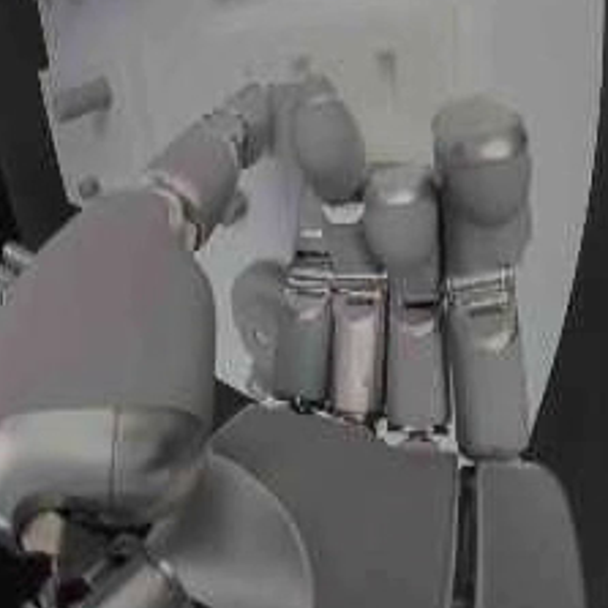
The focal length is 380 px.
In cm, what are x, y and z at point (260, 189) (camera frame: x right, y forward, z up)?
(-2.2, 18.3, 4.7)

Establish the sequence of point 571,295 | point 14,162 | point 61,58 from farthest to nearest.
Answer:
point 14,162
point 61,58
point 571,295

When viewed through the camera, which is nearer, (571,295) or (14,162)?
(571,295)

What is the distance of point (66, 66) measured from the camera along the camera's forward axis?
0.730ft

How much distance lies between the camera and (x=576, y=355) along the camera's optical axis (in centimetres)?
14.3

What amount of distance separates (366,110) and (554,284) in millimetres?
95

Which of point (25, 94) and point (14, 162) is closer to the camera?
point (25, 94)

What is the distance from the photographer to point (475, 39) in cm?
10.6

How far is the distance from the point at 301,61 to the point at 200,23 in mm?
64

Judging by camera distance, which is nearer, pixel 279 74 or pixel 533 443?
pixel 279 74

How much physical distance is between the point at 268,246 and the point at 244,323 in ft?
0.13

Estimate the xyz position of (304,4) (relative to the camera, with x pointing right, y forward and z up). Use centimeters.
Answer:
(0.2, 12.8, 9.6)

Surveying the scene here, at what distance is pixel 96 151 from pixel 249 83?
14.6 cm

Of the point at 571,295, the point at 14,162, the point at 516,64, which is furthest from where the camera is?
the point at 14,162

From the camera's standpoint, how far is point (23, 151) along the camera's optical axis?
1.152 ft

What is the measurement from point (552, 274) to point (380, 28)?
0.10 metres

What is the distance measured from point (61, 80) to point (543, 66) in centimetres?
31.3

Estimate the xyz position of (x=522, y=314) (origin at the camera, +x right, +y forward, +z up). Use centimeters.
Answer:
(9.5, 14.9, -0.8)

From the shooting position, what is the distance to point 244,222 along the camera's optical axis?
199 mm

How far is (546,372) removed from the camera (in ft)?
0.49

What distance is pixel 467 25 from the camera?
105mm

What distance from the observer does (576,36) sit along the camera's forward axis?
8.9 centimetres

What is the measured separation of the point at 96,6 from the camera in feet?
0.60
